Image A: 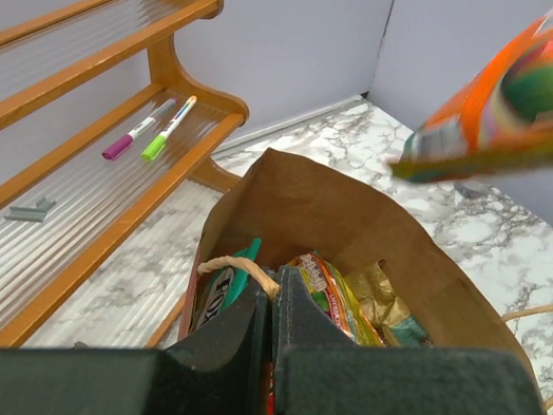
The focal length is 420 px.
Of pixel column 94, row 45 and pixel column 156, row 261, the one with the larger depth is pixel column 156, row 261.
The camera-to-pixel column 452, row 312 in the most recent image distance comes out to 13 in.
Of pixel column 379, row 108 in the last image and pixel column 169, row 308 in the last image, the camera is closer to pixel column 169, row 308 in the last image.
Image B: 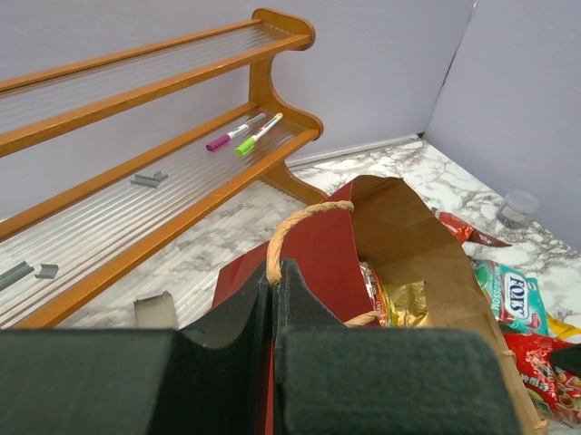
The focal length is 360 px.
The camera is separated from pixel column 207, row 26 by 21 in.
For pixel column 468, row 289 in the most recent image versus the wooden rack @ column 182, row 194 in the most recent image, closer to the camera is pixel column 468, row 289 in the most recent image.
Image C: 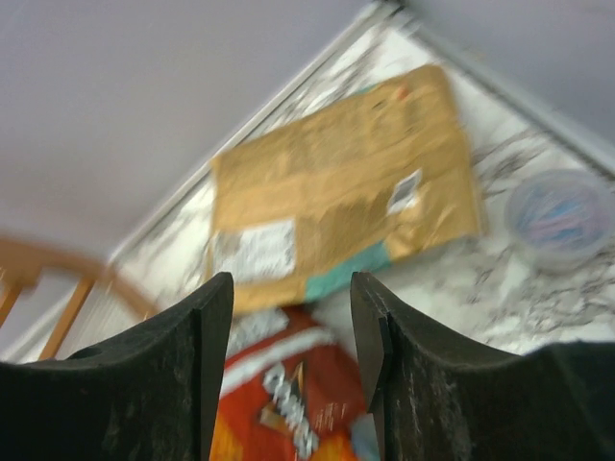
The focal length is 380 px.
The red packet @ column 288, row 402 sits 9 in from the camera.
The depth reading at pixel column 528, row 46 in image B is 27 in.
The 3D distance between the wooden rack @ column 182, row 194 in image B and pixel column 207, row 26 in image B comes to 11 in.
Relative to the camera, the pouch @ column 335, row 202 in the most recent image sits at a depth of 14 in.
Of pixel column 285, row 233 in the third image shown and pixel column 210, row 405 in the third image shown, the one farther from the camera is pixel column 285, row 233 in the third image shown.
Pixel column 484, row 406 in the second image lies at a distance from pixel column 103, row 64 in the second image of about 17 in.
